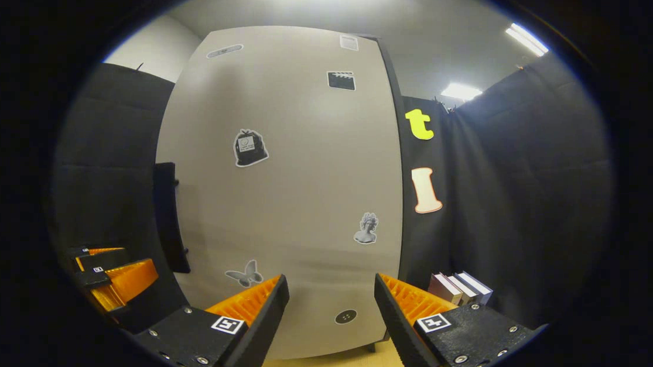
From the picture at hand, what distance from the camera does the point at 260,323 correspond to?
0.07 meters

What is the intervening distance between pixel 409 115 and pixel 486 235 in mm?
744

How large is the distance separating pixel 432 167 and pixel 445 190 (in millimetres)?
135

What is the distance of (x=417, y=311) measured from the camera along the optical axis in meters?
0.07

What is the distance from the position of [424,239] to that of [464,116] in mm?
706

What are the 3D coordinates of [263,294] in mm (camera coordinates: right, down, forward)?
(-45, 87, 103)

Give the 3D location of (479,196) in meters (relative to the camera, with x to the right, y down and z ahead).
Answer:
(0.616, 0.047, 0.570)

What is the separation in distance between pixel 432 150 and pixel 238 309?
933 mm

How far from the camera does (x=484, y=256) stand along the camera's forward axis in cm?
47.4

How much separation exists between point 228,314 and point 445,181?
889 millimetres

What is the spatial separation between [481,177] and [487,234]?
26.3 centimetres

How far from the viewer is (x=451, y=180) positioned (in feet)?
2.33

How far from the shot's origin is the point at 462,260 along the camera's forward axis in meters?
0.56

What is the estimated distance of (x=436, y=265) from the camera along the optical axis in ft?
2.08

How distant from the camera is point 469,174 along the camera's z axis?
0.63 meters

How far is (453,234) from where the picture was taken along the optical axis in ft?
2.11

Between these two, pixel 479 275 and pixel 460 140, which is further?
pixel 460 140

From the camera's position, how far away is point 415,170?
77.1 cm

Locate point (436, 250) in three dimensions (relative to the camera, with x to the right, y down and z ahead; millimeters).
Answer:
(473, 318, 656)

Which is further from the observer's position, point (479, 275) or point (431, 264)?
point (431, 264)
